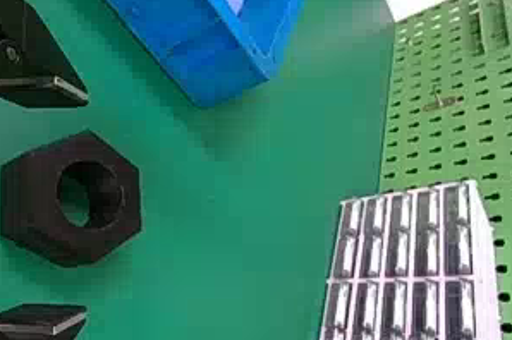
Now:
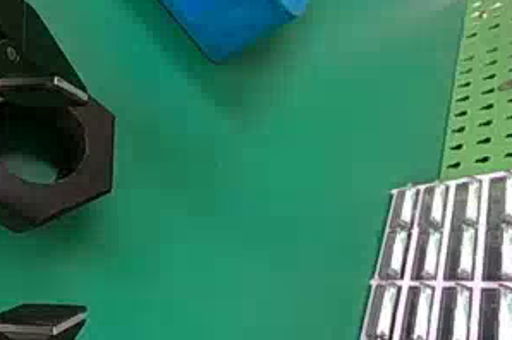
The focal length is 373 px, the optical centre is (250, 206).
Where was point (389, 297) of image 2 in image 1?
[343, 293]
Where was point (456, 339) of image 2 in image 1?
[395, 324]
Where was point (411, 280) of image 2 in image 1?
[359, 278]
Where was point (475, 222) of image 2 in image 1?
[407, 229]
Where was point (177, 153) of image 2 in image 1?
[176, 189]
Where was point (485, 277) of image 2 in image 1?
[416, 273]
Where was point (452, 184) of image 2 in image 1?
[389, 197]
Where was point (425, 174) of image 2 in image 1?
[367, 186]
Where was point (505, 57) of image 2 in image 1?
[427, 81]
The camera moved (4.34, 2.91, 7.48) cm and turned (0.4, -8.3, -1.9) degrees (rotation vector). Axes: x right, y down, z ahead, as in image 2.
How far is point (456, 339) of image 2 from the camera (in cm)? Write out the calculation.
Same point in image 1: (395, 324)
Lens distortion: small
Without the rotation = (395, 324) rotated by (-0.4, 8.3, 1.9) degrees = (457, 341)
Shift in y = 341 - 339 = 2 px, too small to triangulate
Estimated depth: about 39.5 cm
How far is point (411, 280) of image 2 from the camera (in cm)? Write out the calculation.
Same point in image 1: (359, 278)
Lens distortion: small
Without the rotation = (359, 278) rotated by (-0.4, 8.3, 1.9) degrees = (418, 289)
Shift in y = 289 - 280 = 9 px, too small to triangulate
Estimated depth: about 47.8 cm
